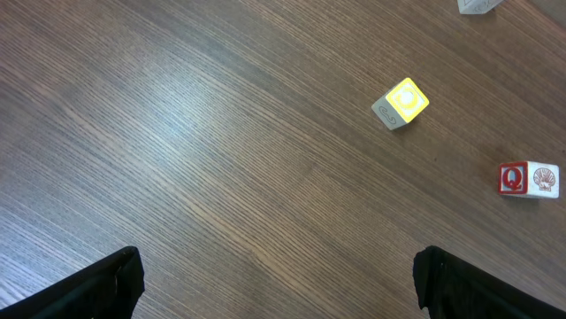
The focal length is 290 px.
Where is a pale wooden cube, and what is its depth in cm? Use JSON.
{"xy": [529, 178], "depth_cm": 24.9}
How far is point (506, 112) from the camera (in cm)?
28.8
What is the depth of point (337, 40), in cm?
27.8
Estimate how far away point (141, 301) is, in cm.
23.0
